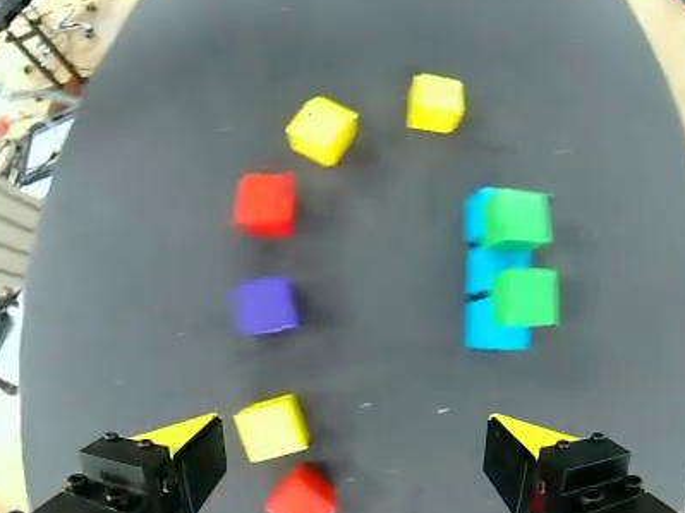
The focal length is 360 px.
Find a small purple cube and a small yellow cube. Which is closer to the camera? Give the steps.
Small purple cube: pixel (263, 301), depth: about 19.6 cm
Small yellow cube: pixel (435, 98), depth: about 22.3 cm
Comparison: 19.6 < 22.3
Closer: small purple cube
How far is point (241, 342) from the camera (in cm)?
22.1
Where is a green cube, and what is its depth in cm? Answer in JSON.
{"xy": [526, 292], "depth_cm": 17.9}
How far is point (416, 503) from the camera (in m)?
0.22
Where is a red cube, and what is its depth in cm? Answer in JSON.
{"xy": [301, 503], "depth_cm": 18.2}
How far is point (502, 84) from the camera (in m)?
0.26
